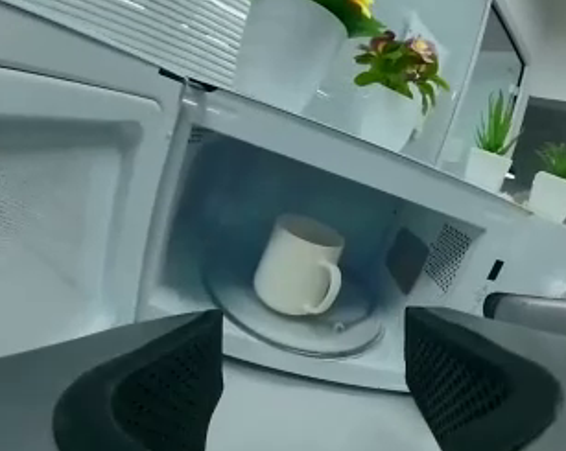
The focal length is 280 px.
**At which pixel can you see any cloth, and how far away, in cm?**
This photo doesn't show any cloth.

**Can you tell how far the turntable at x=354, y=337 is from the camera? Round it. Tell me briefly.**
That's 31cm.

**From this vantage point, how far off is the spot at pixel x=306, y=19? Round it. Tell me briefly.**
The camera is 20cm from the spot at pixel x=306, y=19.

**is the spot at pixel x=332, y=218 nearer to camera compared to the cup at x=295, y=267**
no

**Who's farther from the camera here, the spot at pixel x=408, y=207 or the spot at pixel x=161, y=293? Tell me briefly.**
the spot at pixel x=408, y=207

